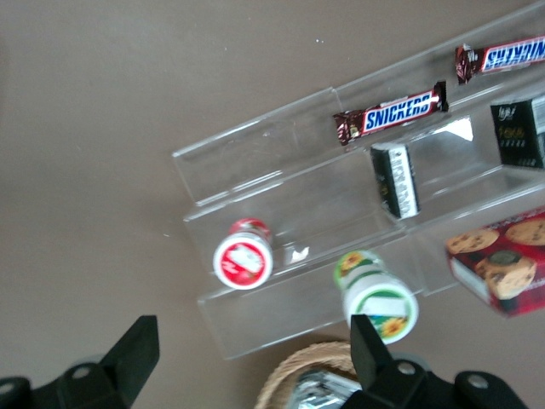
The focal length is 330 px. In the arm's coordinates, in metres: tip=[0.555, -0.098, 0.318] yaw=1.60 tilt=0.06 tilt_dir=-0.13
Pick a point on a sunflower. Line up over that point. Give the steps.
Sunflower: pixel (394, 325)
Spot straight below the gripper: (272, 200)
Gap right in the picture ~ 0.102 m
Gap up in the picture ~ -0.066 m
Picture right, in the arm's axes = (cos(yaw), sin(yaw)) = (cos(1.60), sin(1.60)) = (-0.029, 1.000)
Picture up, in the arm's axes = (-sin(yaw), cos(yaw)) = (-1.000, -0.029)
Move = gap right * picture right + gap up * picture up = 0.102 * (-0.029, 1.000) + (-0.066) * (-1.000, -0.029) = (0.063, 0.104) m
Goal = tip + move = (0.555, -0.098) + (0.063, 0.104) = (0.618, 0.006) m
Distance to move = sqrt(0.063**2 + 0.104**2) = 0.122 m
Already lined up (within 0.02 m)? 0.122 >= 0.02, so no
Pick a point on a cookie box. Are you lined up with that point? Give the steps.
Cookie box: pixel (496, 259)
Spot straight below the gripper: (272, 200)
Gap right in the picture ~ 0.194 m
Gap up in the picture ~ -0.019 m
Picture right, in the arm's axes = (cos(yaw), sin(yaw)) = (cos(1.60), sin(1.60)) = (-0.029, 1.000)
Picture up, in the arm's axes = (-sin(yaw), cos(yaw)) = (-1.000, -0.029)
Move = gap right * picture right + gap up * picture up = 0.194 * (-0.029, 1.000) + (-0.019) * (-1.000, -0.029) = (0.013, 0.195) m
Goal = tip + move = (0.555, -0.098) + (0.013, 0.195) = (0.568, 0.097) m
Distance to move = sqrt(0.013**2 + 0.195**2) = 0.195 m
Lined up (within 0.02 m)? 0.195 >= 0.02, so no
